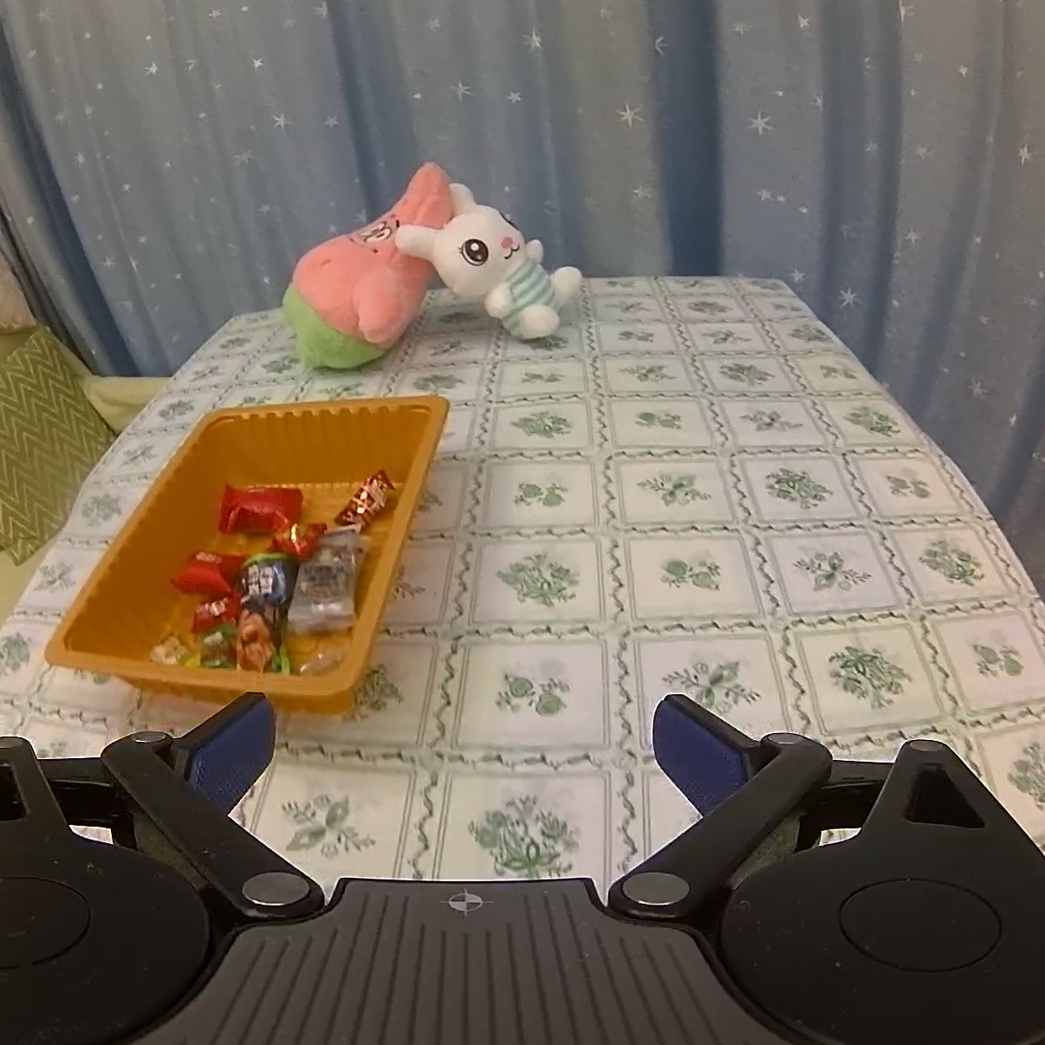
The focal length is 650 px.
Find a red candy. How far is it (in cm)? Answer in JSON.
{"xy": [247, 508], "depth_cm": 45.8}
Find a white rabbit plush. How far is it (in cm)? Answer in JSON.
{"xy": [483, 257], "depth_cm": 59.7}
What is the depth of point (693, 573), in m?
0.395
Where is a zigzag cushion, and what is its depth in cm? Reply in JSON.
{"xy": [21, 438], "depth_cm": 105.3}
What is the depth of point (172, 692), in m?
0.368
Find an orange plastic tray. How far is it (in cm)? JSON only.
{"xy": [324, 450], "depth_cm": 50.1}
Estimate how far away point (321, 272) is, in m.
0.602
